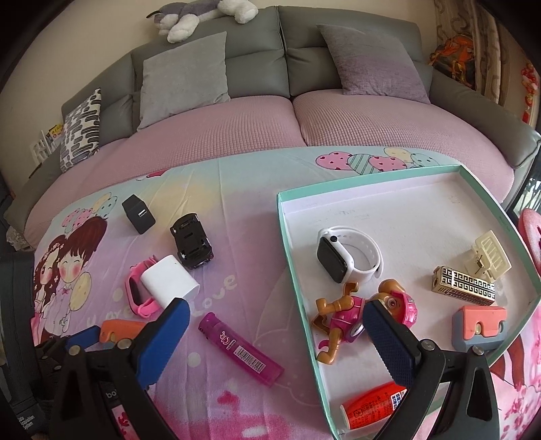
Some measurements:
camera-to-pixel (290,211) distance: 0.229 meters
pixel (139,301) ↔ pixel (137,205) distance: 0.126 meters
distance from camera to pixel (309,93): 0.689 meters
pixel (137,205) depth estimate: 0.230 meters
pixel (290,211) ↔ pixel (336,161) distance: 0.128 meters
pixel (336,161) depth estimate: 0.287 meters
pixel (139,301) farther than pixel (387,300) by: 0.056 meters
